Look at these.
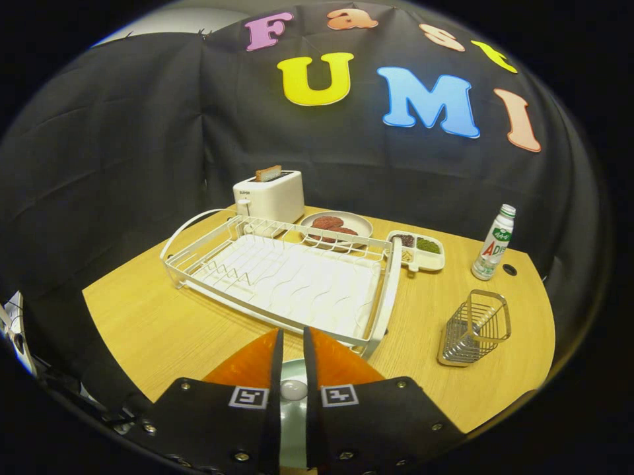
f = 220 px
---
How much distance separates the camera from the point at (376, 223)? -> approximately 678 millimetres
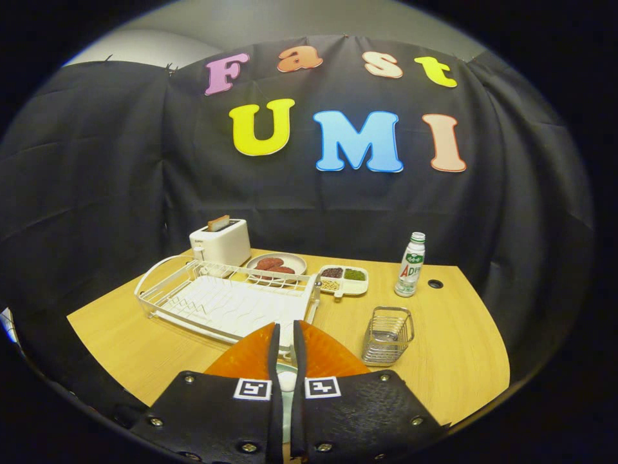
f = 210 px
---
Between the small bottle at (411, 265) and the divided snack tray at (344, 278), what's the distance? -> approximately 207 millimetres
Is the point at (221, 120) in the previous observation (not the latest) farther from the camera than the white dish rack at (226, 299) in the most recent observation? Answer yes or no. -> yes
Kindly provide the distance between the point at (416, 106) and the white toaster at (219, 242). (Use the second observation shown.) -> approximately 965 millimetres
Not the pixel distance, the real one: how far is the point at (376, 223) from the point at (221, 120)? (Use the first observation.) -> approximately 837 millimetres
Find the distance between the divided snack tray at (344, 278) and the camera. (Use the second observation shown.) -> approximately 609 millimetres
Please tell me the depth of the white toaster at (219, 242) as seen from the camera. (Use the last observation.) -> approximately 599 millimetres
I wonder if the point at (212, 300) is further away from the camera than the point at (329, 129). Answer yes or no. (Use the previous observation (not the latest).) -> no
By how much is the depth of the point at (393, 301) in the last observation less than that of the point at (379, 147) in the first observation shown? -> 163 millimetres
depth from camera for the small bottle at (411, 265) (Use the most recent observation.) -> approximately 488 millimetres
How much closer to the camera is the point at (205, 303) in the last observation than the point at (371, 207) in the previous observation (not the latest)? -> 307 millimetres
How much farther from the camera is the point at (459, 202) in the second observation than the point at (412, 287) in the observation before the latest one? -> 304 millimetres
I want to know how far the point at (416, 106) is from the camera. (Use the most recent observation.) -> approximately 635 millimetres
